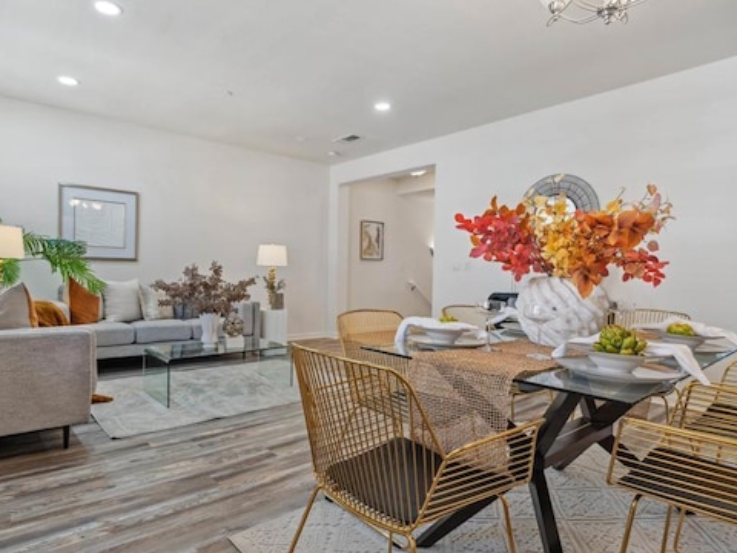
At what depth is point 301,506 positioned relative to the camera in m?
1.93

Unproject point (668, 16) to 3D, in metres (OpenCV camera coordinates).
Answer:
(1.85, -1.60, 2.95)

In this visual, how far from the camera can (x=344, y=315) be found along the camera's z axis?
223 cm

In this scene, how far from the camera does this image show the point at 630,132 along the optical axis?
13.2ft

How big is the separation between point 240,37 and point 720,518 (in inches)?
139

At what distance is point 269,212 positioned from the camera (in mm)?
6327

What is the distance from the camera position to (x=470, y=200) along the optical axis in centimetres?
509

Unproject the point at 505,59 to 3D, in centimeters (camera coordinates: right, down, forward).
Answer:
(103, -163, 352)

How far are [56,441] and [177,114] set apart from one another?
3.56m

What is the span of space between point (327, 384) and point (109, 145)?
503cm

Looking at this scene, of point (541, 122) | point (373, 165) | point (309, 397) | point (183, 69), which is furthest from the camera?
point (373, 165)

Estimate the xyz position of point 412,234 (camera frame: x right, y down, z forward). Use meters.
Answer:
(0.76, -0.74, 8.11)

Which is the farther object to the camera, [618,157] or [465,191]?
[465,191]

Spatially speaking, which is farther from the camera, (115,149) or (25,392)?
(115,149)

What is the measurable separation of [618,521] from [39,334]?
2.87 meters

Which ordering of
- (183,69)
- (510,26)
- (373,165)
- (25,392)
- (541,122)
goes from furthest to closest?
(373,165)
(541,122)
(183,69)
(510,26)
(25,392)

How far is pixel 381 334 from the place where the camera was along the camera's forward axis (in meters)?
2.18

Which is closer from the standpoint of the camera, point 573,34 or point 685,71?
point 573,34

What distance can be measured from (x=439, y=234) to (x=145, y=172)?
11.7 ft

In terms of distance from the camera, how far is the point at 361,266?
7292mm

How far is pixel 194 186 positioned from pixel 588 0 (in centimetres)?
452

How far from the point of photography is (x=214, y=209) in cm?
578

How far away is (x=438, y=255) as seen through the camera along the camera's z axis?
17.6ft
